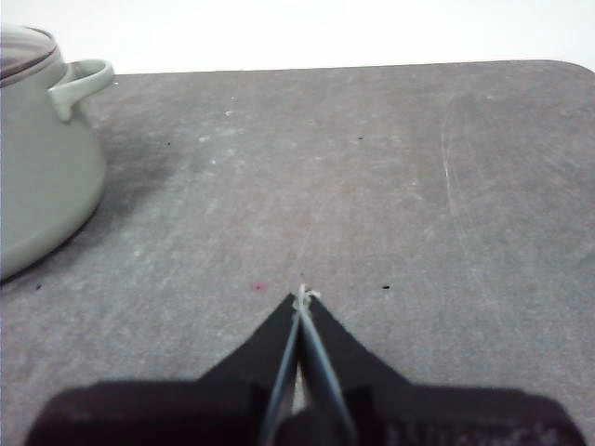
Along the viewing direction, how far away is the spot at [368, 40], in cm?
68.3 centimetres
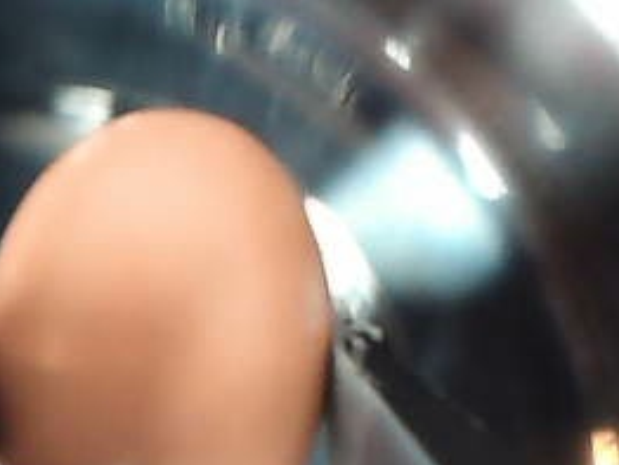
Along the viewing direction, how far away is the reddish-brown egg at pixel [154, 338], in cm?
11.4 centimetres
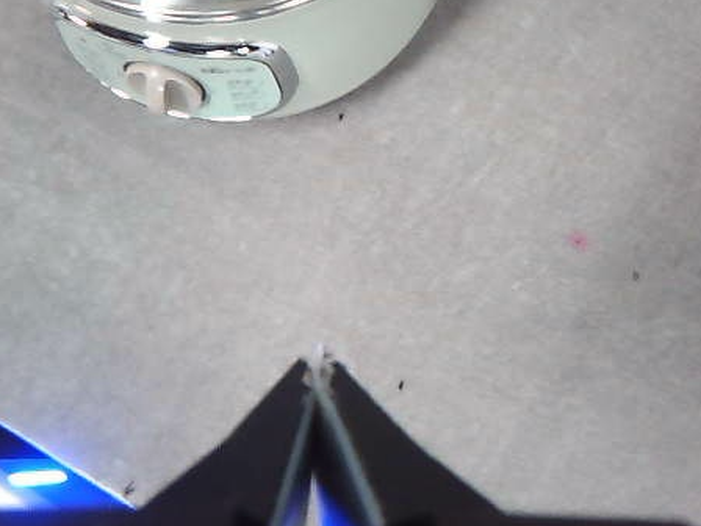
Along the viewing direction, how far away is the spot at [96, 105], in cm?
43.1 centimetres
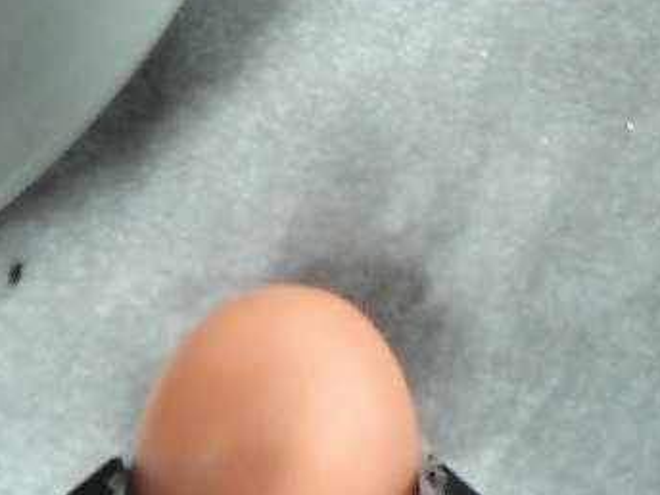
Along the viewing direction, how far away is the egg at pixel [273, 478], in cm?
11.1 centimetres
